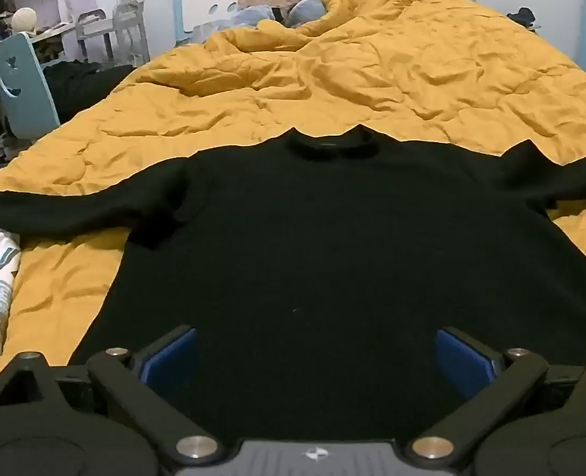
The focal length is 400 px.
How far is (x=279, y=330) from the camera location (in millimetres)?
315

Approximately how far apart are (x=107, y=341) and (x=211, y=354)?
0.296ft

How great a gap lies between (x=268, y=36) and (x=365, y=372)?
114.7 centimetres

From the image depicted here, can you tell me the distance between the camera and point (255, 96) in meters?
0.882

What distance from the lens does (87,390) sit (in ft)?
0.267

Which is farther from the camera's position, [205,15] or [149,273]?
[205,15]

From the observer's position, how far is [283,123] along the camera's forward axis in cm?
75.7

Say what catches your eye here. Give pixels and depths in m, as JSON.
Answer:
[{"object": "black sweater", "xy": [341, 263], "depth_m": 0.384}, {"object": "yellow quilt", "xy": [421, 79], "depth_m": 0.804}]

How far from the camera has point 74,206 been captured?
497 millimetres

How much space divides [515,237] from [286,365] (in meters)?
0.282

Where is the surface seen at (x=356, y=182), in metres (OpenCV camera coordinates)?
(0.087, -0.076, 0.538)

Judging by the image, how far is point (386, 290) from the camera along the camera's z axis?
34.1cm

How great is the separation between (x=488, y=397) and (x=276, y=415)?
7.99 inches

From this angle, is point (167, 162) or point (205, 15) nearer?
point (167, 162)

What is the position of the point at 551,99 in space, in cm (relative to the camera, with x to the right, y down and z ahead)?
(51.3, -27.8, 64.2)

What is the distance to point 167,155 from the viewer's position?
64.9 centimetres

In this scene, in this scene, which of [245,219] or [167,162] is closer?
[245,219]

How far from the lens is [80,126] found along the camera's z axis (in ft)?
2.513
